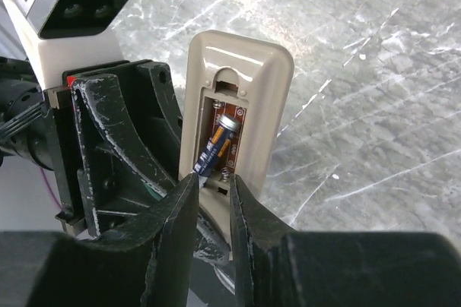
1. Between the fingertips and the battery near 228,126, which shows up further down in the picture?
The fingertips.
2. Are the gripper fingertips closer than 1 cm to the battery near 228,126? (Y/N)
N.
